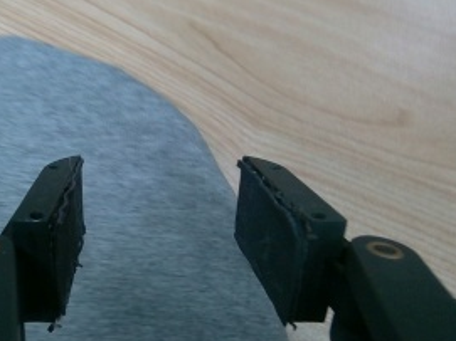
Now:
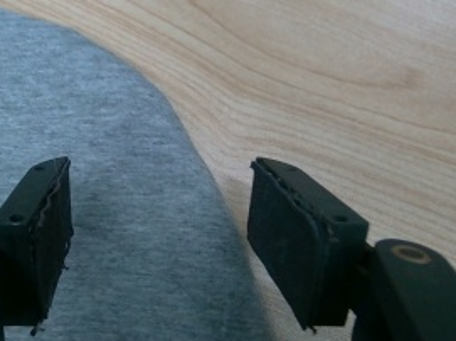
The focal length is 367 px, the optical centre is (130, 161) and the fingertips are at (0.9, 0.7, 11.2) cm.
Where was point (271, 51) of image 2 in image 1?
[284, 91]
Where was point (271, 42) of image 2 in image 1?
[285, 83]
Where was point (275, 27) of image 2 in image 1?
[288, 71]
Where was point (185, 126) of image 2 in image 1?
[213, 153]
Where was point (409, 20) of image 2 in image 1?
[401, 69]
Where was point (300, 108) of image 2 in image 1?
[308, 140]
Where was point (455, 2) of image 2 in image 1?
[439, 55]
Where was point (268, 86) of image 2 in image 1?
[282, 120]
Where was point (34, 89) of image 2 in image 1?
[85, 117]
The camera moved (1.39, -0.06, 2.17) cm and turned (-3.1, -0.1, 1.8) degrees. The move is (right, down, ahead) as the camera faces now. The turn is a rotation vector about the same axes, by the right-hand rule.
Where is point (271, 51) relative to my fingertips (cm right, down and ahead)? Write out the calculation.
Same point in image 1: (284, 91)
Lens distortion: small
With the camera's turn undone = (284, 91) rotated by (3.1, 0.1, -1.8) degrees = (284, 65)
Parallax in y = 65 - 51 = 14 px
Pixels from centre = 65 - 161 = -96 px
Depth = (focal length * move down - pixels from centre * move ahead) / parallax = (367 * (-0.06) - (-96) * 2.17) / 14 = (-22.02 - (-208.32)) / 14 = 186.3 / 14 = 13.3 cm
Right of the camera = (x - centre x) * depth / focal length = (271 - 130) * 13.3 / 367 = 5.1 cm
Down from the camera = (y - centre y) * depth / focal length = (51 - 161) * 13.3 / 367 = -4.0 cm
Offset = (right, down, depth) - fingertips = (5.1, -4.0, 13.3) - (0.9, 0.7, 11.2) = (4.2, -4.7, 2.1) cm
Between the fingers? no
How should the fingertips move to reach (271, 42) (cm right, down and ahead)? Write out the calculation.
Same point in image 1: (285, 83)
Lens distortion: small
With the camera's turn undone = (285, 83) rotated by (3.1, 0.1, -1.8) degrees = (285, 57)
Parallax in y = 57 - 42 = 15 px
Pixels from centre = 57 - 161 = -104 px
Depth = (focal length * move down - pixels from centre * move ahead) / parallax = (367 * (-0.06) - (-104) * 2.17) / 15 = (-22.02 - (-225.68)) / 15 = 203.66 / 15 = 13.6 cm
Right of the camera = (x - centre x) * depth / focal length = (271 - 130) * 13.6 / 367 = 5.2 cm
Down from the camera = (y - centre y) * depth / focal length = (42 - 161) * 13.6 / 367 = -4.4 cm
Offset = (right, down, depth) - fingertips = (5.2, -4.4, 13.6) - (0.9, 0.7, 11.2) = (4.3, -5.1, 2.4) cm
Between the fingers? no
